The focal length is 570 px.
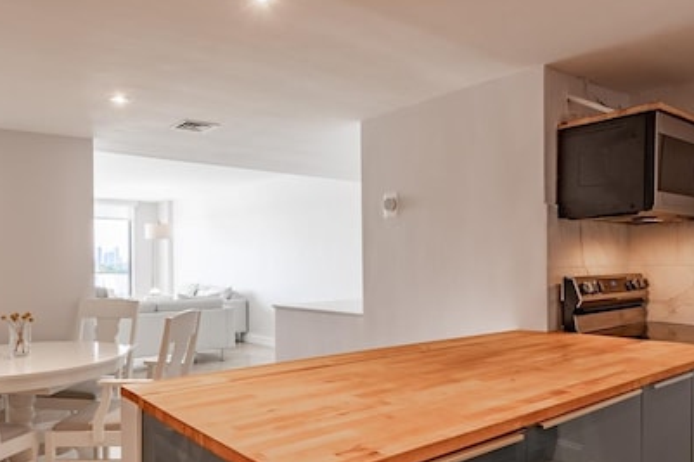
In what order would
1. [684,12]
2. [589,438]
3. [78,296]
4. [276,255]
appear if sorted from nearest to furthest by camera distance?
[589,438], [684,12], [78,296], [276,255]

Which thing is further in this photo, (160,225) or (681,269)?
(160,225)

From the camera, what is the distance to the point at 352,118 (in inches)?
146

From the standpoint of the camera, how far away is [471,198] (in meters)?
3.14

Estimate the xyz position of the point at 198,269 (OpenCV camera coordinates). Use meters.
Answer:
(-2.75, 0.71, 10.27)

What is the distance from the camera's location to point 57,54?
2.43 meters

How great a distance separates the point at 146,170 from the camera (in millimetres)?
7224

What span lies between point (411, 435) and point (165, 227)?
885 centimetres

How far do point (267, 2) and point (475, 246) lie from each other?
5.62 ft

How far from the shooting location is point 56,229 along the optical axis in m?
3.96

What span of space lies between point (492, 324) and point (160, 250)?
8.90 metres

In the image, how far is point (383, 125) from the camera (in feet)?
12.0

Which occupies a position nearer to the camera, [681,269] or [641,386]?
[641,386]

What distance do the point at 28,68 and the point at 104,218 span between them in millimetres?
8252

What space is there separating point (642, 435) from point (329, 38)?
1806mm

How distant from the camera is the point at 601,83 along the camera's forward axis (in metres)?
3.09

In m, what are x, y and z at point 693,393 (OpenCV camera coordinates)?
(1.19, 0.57, 2.03)

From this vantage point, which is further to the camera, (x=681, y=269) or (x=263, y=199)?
(x=263, y=199)

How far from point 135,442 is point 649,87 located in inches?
120

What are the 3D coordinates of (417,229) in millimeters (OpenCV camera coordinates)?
(416, -6, 3443)

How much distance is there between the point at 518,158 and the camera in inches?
114

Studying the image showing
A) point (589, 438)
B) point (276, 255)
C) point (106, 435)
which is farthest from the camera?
point (276, 255)

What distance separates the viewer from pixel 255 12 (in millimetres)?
2087
